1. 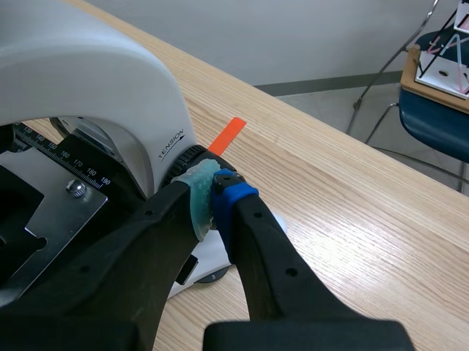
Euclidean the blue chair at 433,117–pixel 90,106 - 0.976 m
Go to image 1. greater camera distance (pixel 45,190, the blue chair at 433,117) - the blue chair at 433,117
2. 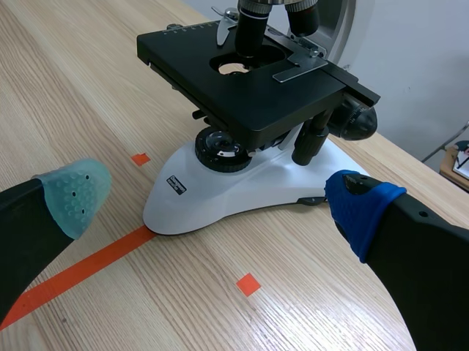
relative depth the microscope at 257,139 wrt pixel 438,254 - 0.120 m
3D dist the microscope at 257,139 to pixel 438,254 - 0.132 m
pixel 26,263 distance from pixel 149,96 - 0.434 m
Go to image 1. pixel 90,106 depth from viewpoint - 0.109 m
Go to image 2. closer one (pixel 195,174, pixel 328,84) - pixel 328,84
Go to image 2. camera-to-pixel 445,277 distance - 0.066 m
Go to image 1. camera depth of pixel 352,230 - 0.345 m
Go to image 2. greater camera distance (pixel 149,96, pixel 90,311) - pixel 149,96
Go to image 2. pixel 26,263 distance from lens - 0.082 m
